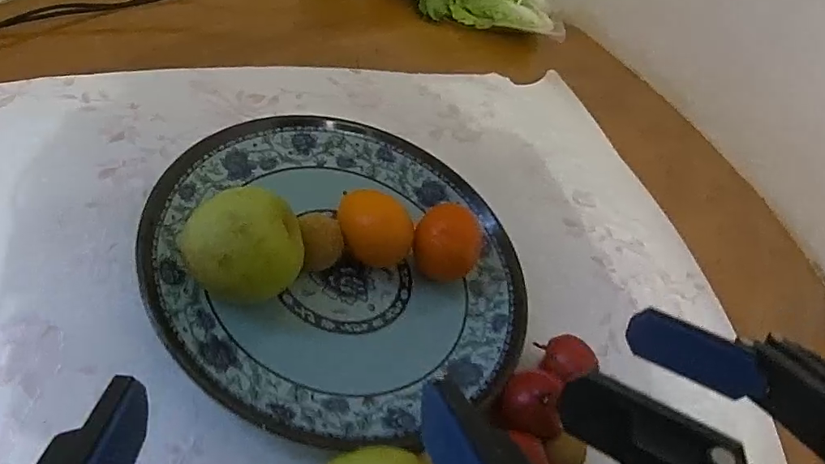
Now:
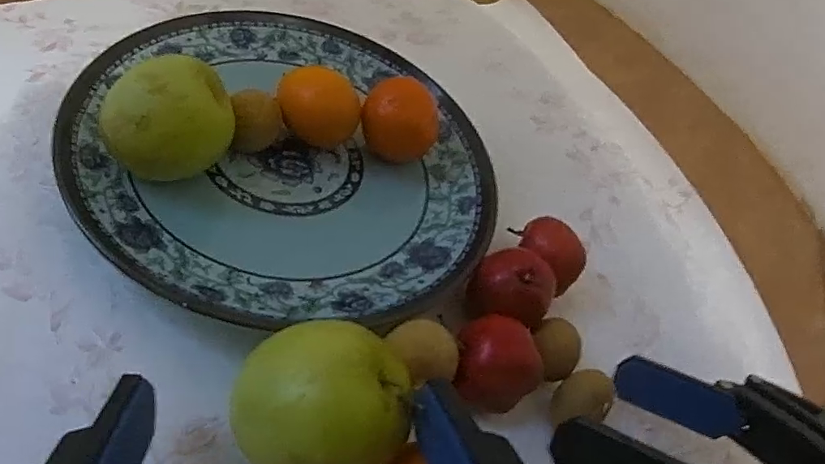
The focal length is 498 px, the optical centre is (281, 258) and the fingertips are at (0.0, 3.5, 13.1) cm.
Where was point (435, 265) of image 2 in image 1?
[469, 383]
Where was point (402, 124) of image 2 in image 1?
[450, 253]
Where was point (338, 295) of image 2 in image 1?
[387, 411]
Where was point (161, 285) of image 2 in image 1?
[241, 406]
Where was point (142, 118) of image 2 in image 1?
[224, 257]
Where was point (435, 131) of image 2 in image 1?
[477, 252]
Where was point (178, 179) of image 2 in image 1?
[252, 304]
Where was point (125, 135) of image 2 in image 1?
[207, 268]
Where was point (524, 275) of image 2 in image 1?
[543, 398]
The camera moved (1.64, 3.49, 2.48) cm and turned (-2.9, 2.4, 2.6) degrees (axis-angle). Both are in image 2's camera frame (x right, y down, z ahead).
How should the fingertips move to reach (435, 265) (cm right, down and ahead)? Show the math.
Match in image 1: (469, 383)
Lens distortion: too large to triangulate
Estimated depth ≈ 16.6 cm
Right of the camera ≈ 5.3 cm
Down from the camera ≈ 0.2 cm
From the fingertips = (right, down, depth) - fingertips = (5.3, 0.2, 16.6) - (0.0, 3.5, 13.1) = (5.3, -3.3, 3.5) cm
Would closing now pinch that exact spot? no
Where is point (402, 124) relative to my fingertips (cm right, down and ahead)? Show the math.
Match in image 1: (450, 253)
Lens distortion: small
Without the rotation = (450, 253) rotated by (2.9, -2.4, -2.6) degrees = (426, 221)
Disparity in y = 221 - 124 = 97 px
Pixels from centre = 221 - 258 = -37 px
Depth = (focal length × move down - pixels from centre × move ahead) / disparity = (498 × 3.49 - (-37) × 2.48) / 97 = (1738.02 - (-91.76)) / 97 = 1829.78 / 97 = 18.9 cm
Right of the camera ≈ 4.8 cm
Down from the camera ≈ -5.3 cm
From the fingertips = (right, down, depth) - fingertips = (4.8, -5.3, 18.9) - (0.0, 3.5, 13.1) = (4.8, -8.8, 5.8) cm
Would closing now pinch that exact spot? no
